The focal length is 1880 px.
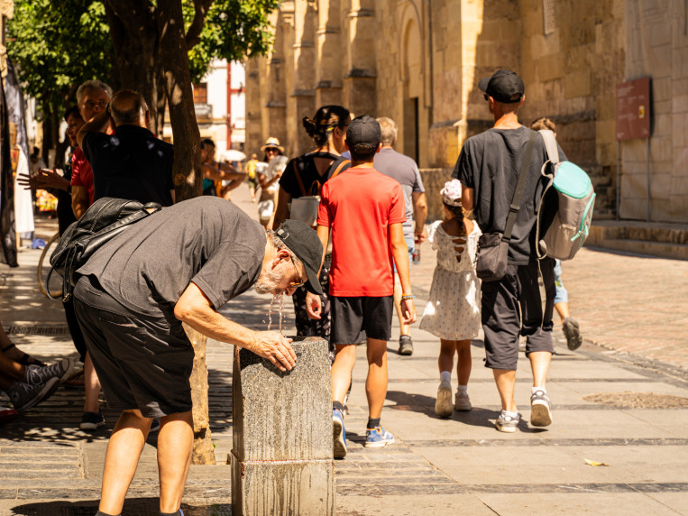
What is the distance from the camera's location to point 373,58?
2529 inches

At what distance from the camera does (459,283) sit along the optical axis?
1217 cm

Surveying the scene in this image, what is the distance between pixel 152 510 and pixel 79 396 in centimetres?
480

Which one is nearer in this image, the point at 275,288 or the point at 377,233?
the point at 275,288

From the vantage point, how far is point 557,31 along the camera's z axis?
4062 centimetres

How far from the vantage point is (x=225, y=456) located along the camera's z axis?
982cm

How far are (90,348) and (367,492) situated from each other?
1988 mm

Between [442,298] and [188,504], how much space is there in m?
4.53

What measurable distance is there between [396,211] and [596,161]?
27942 millimetres

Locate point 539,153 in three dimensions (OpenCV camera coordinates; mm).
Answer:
(1150, -612, 11022)

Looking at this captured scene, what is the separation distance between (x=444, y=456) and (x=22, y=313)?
31.4ft

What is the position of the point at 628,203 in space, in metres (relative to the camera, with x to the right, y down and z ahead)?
(5.33, -1.02, 35.06)

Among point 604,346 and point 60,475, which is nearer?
point 60,475

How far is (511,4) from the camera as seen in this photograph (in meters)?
43.9

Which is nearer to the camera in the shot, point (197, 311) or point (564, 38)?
point (197, 311)

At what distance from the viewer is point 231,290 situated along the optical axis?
650 cm

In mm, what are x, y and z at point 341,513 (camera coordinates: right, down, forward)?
(-11, 1064, 7818)

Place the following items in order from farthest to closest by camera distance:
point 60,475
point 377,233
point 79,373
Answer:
point 79,373, point 377,233, point 60,475

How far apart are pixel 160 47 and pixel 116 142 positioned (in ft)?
2.33

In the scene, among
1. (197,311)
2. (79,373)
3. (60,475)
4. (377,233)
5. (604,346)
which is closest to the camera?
(197,311)

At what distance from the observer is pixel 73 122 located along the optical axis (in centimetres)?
1280

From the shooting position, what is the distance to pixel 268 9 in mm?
43554

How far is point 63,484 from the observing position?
8.31m
